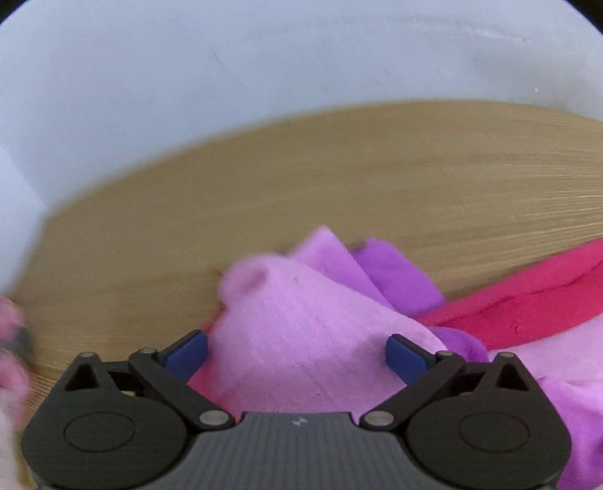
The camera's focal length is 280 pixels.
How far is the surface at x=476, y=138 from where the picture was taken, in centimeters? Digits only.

32.7

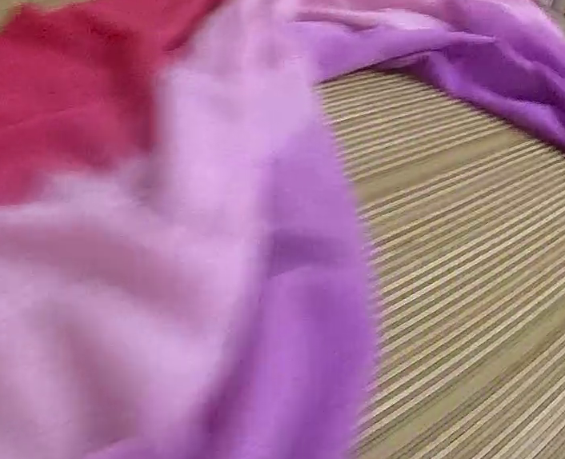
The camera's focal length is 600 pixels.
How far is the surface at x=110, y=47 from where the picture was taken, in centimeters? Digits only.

42.3

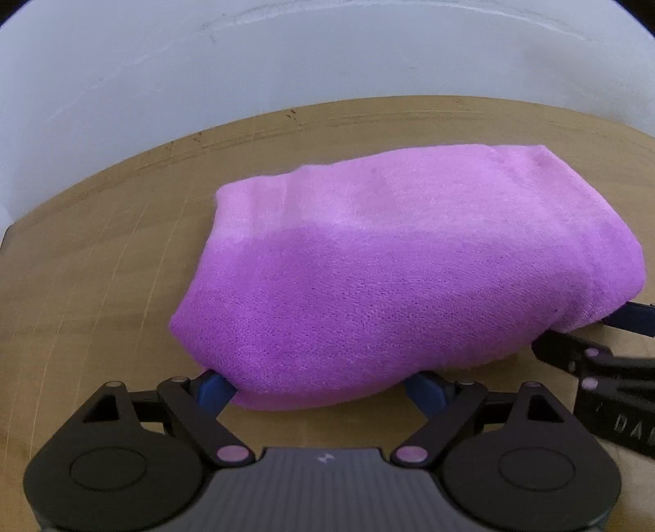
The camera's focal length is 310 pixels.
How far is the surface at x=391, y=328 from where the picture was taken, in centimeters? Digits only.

11.8

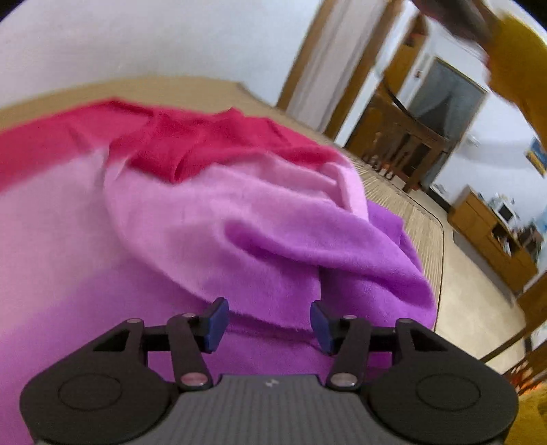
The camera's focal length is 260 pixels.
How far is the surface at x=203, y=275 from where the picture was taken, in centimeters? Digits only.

18.8

